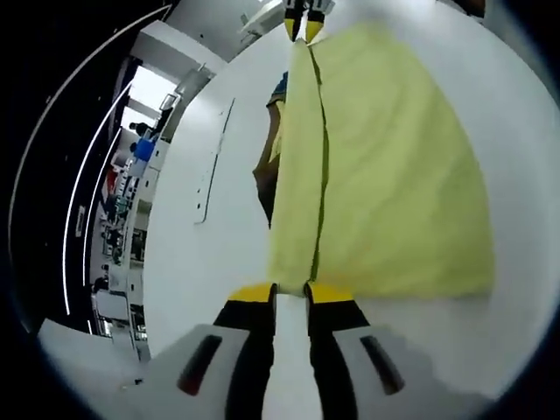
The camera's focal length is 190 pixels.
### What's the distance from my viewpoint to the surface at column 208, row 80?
78.3 inches.

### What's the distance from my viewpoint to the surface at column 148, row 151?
71.6 inches.

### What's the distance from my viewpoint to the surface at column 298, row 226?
5.4 inches.

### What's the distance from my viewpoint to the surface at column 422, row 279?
3.4 inches.

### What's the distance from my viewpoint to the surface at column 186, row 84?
78.3 inches.

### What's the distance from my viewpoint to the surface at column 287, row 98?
8.1 inches.

